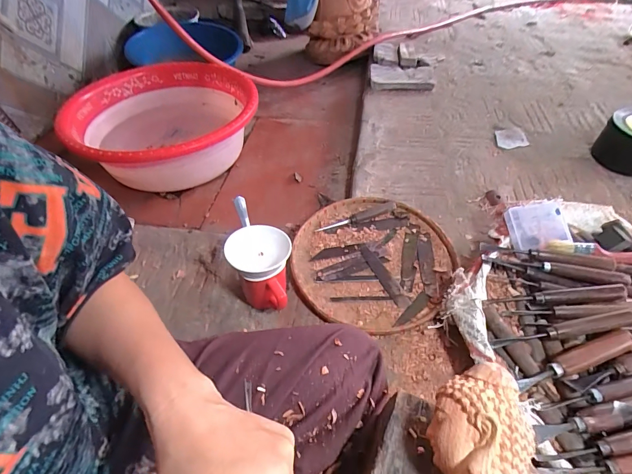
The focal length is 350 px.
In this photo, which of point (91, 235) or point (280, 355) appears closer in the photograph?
point (91, 235)

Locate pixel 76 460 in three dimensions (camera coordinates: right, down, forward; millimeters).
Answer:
(-179, 168, 264)

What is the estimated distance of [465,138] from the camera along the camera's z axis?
883mm

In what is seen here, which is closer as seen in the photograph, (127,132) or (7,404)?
(7,404)

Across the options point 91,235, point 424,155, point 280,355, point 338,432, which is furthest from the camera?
point 424,155

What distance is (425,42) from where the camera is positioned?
46.62 inches

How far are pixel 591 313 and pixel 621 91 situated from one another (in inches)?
33.44

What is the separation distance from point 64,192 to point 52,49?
119.0cm

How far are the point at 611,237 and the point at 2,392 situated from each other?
72.8 centimetres

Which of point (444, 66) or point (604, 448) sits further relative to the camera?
point (444, 66)

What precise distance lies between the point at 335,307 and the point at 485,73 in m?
0.914

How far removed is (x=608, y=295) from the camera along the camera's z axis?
1.560 ft

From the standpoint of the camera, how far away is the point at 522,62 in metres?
1.075

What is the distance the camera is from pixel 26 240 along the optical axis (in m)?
0.216

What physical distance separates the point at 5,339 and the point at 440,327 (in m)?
0.509

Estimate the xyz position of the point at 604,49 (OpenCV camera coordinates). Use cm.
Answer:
(94.4, -61.4, 115.4)

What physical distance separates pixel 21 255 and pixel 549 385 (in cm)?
55.7

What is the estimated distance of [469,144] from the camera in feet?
2.841

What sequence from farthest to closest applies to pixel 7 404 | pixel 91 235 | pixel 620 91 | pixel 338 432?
pixel 620 91 > pixel 338 432 > pixel 91 235 > pixel 7 404

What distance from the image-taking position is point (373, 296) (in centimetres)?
60.2

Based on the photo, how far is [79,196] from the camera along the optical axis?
250mm

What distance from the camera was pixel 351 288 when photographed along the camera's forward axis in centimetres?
61.6

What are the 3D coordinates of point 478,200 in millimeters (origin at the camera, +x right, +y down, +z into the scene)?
(343, -77, 743)
